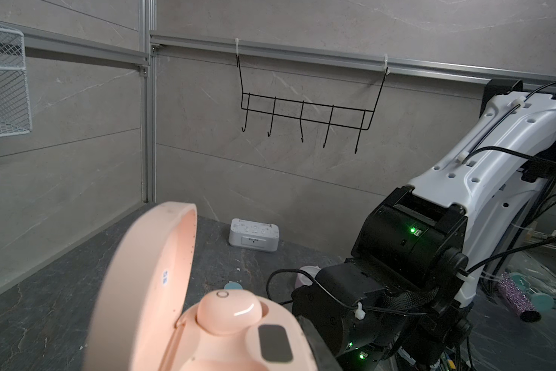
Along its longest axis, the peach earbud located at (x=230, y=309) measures 0.021 metres.
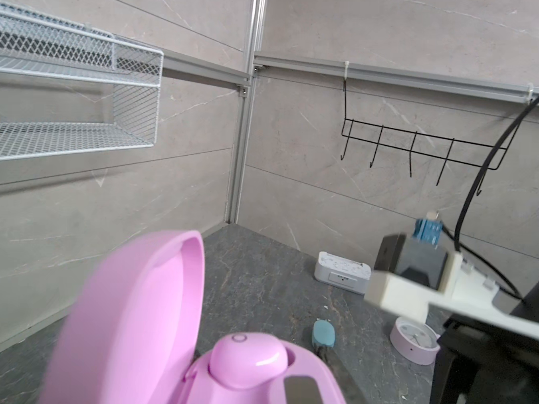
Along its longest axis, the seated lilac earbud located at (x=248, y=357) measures 0.021 metres.
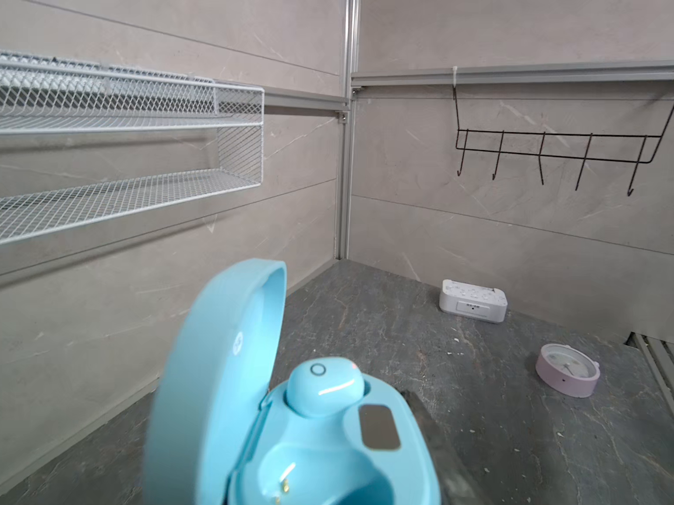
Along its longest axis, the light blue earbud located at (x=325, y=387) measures 0.022 metres.
